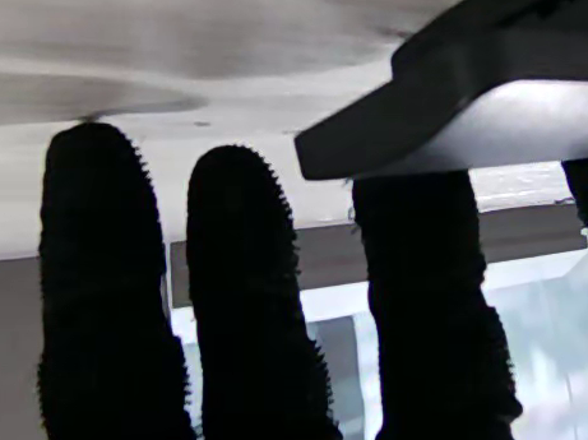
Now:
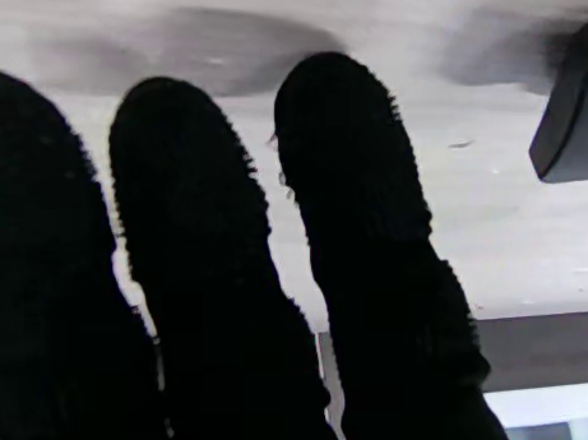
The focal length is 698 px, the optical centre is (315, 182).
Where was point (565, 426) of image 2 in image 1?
[352, 318]
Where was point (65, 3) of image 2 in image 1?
out of view
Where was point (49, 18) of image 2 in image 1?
out of view
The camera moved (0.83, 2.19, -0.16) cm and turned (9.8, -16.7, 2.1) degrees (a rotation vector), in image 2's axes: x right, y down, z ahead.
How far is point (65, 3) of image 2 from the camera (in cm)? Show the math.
Same point in image 1: out of view, so can't triangulate
Depth by eye ≈ 8.5 cm
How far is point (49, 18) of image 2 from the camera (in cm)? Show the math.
Same point in image 1: out of view, so can't triangulate
Depth by eye ≈ 8.8 cm
